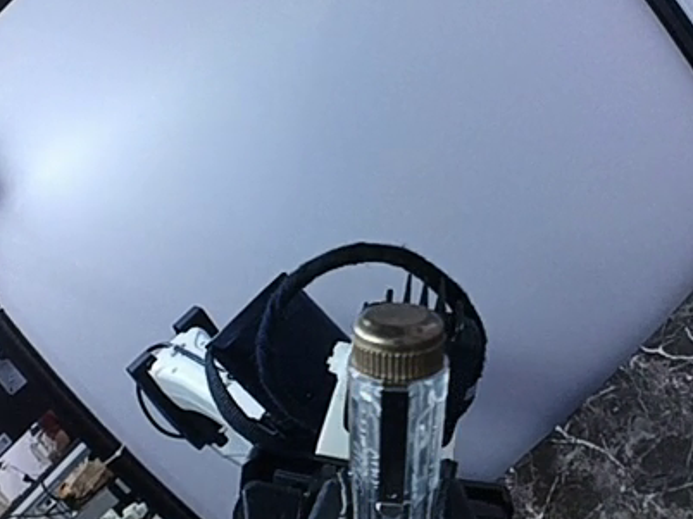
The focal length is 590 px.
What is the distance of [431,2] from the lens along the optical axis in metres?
0.71

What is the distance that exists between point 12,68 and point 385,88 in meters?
0.51

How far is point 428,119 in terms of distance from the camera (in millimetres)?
732

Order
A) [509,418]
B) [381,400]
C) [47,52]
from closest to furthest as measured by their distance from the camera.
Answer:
[381,400] < [47,52] < [509,418]

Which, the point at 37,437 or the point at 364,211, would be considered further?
the point at 37,437

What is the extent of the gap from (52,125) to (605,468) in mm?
806

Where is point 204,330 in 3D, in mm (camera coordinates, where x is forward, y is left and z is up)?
(542, 133, -67)

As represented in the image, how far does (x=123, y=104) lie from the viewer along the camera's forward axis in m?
0.70

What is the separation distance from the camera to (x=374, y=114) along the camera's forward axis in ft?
2.38

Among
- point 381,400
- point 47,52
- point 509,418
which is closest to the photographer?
point 381,400

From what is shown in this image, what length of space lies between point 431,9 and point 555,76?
0.633 feet

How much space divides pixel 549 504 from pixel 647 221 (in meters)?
0.42

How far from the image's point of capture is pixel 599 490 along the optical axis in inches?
23.40

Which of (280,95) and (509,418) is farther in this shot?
(509,418)

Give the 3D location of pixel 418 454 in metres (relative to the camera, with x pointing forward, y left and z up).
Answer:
(0.083, -0.010, -0.028)

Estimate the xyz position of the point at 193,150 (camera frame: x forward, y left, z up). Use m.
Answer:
(0.716, 0.192, 0.133)

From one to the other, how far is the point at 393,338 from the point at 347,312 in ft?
2.07

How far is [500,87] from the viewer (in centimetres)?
73.4

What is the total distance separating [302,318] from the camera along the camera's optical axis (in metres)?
0.28

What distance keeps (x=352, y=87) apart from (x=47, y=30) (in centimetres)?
42.1

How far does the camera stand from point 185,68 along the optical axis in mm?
701

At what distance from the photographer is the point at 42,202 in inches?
27.96

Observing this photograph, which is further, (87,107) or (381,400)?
(87,107)
